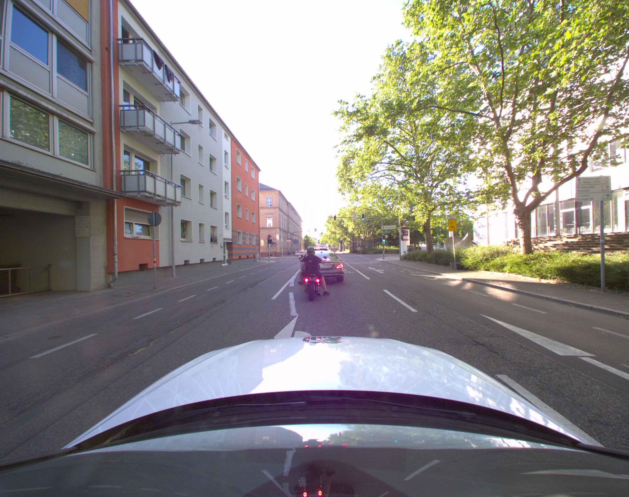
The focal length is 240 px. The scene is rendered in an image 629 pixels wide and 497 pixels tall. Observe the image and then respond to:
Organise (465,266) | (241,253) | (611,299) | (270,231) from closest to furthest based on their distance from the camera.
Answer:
(611,299), (465,266), (241,253), (270,231)

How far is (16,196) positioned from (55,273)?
129 inches

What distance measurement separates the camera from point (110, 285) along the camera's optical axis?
9.53 m

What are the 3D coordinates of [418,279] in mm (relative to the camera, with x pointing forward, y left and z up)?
(11223, -4768, -1536)

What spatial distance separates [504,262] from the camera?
11.4m

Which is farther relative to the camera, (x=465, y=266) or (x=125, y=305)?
(x=465, y=266)

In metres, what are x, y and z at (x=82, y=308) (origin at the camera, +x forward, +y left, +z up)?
(6.75, 6.78, -1.73)

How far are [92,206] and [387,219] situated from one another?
47276 mm

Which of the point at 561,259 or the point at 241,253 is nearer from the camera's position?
the point at 561,259

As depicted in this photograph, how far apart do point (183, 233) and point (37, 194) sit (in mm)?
7490

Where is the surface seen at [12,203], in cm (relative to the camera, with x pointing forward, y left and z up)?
(704, 918, 128)

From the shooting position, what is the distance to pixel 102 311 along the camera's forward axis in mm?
6598

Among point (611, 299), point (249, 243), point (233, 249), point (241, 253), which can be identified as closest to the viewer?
point (611, 299)

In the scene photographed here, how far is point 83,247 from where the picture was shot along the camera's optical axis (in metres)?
8.89

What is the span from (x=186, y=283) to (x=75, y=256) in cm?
396

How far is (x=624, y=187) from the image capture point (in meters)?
17.0

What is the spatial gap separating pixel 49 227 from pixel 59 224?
0.37 meters

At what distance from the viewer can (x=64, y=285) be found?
9.08m

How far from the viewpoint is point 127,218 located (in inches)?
423

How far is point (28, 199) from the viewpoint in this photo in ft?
24.5

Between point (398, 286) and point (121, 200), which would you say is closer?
point (398, 286)

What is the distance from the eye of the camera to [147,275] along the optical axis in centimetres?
1171

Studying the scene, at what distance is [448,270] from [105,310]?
15.9 metres
